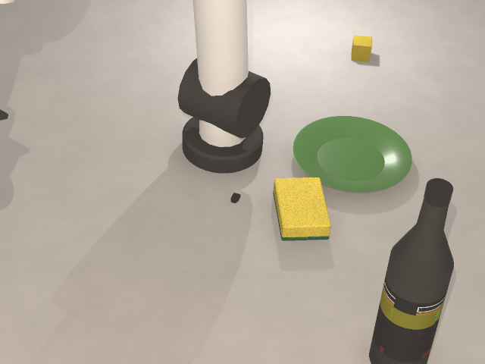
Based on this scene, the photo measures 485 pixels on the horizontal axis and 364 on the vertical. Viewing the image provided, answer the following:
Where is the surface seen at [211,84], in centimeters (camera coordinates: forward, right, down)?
(143.6, -4.7, -14.7)

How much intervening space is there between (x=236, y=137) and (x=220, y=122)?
59mm

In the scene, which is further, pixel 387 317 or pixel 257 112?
pixel 257 112

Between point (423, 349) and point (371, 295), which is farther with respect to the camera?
point (371, 295)

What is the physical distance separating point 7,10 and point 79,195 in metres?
0.567

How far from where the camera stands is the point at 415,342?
1.178 meters

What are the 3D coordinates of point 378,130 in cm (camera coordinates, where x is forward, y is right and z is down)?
(160.4, 22.9, -8.7)

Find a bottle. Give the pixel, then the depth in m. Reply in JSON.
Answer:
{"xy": [415, 284], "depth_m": 1.111}

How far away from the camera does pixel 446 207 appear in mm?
1066

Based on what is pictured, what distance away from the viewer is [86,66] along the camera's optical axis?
172.9cm

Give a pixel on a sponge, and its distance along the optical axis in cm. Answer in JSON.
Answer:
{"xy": [301, 208], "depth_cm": 142.4}

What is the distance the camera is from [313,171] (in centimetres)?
151.7

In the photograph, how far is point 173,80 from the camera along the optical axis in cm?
170.8

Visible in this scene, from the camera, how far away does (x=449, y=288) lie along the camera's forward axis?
1356 millimetres

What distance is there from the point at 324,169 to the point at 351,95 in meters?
0.223

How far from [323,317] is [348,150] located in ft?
1.202

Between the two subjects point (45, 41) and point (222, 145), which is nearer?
point (222, 145)

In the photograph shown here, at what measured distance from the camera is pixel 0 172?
1498 millimetres

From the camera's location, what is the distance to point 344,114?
5.439 ft
